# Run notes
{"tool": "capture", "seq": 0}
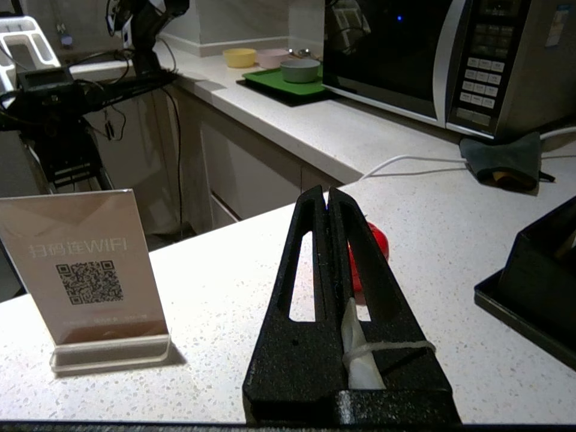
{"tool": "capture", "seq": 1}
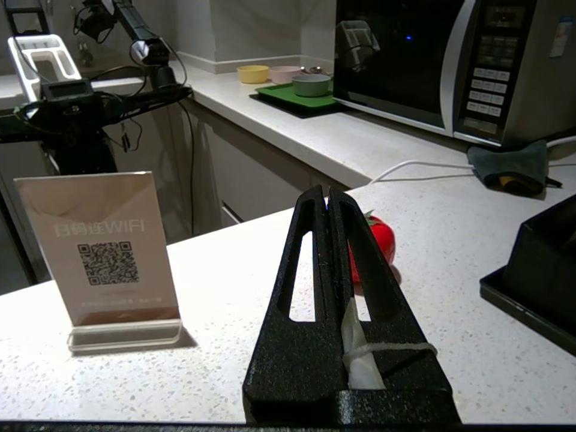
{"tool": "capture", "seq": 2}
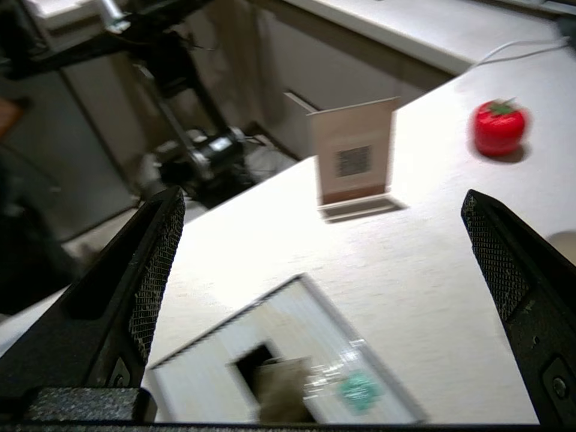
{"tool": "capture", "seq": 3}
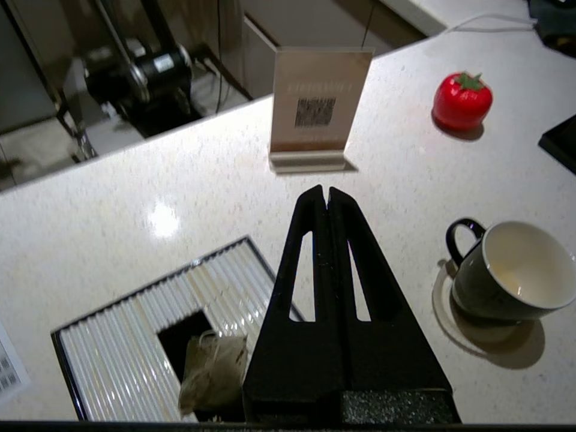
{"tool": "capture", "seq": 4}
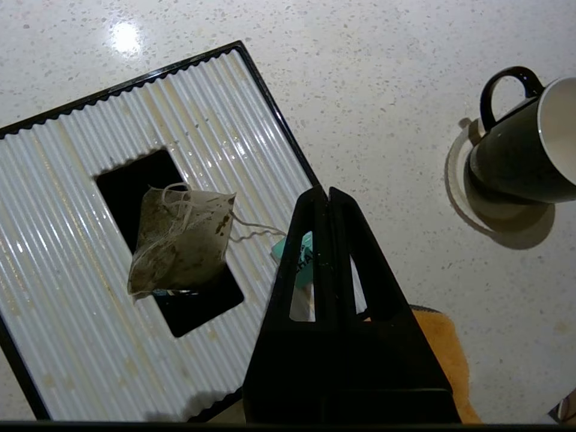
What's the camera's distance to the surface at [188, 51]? Roughly 32.5 cm
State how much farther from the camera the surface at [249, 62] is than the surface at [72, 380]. Roughly 3.7 cm
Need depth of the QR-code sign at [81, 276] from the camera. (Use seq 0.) Roughly 30.7 cm
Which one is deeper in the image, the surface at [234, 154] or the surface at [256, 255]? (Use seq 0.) The surface at [234, 154]
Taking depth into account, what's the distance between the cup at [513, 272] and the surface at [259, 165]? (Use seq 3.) Roughly 30.7 cm
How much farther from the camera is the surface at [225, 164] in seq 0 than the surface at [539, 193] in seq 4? 87.2 cm
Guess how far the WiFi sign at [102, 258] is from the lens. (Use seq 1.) Roughly 32.4 cm
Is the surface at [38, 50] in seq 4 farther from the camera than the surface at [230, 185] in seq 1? No
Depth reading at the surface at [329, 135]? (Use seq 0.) Roughly 77.0 cm
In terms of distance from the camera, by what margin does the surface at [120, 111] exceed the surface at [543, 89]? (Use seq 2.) Roughly 90.3 cm
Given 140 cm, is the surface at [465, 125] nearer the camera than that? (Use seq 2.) Yes
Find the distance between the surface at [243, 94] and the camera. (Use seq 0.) Roughly 102.2 cm
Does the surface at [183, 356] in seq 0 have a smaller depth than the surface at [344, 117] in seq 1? Yes
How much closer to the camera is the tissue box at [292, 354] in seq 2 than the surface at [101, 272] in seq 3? 14.6 cm
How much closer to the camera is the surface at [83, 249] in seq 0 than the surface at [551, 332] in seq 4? 5.6 cm
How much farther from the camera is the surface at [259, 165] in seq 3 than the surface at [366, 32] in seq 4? 13.7 cm
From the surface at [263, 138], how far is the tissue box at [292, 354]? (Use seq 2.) Roughly 168.2 cm
